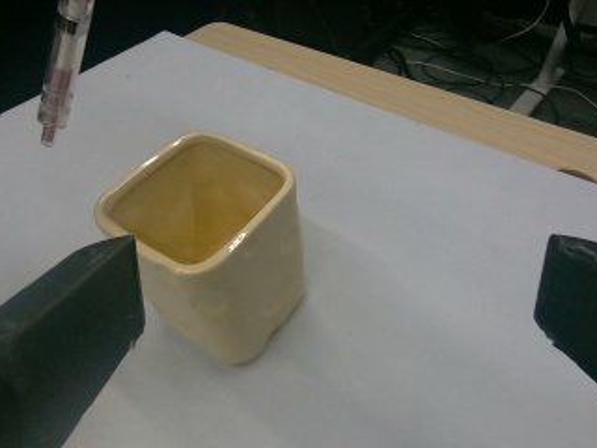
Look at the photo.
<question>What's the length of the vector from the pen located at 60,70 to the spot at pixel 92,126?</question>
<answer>Roughly 296 millimetres in a straight line.</answer>
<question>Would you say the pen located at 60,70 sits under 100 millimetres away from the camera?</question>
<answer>No.</answer>
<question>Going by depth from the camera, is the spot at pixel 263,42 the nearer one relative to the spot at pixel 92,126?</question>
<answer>No.</answer>
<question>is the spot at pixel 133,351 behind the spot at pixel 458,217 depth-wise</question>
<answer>No.</answer>
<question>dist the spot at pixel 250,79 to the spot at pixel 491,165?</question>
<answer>285 millimetres</answer>
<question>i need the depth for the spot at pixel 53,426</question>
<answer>Roughly 59 millimetres from the viewpoint.</answer>
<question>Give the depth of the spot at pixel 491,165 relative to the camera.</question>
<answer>It's roughly 353 millimetres from the lens.</answer>
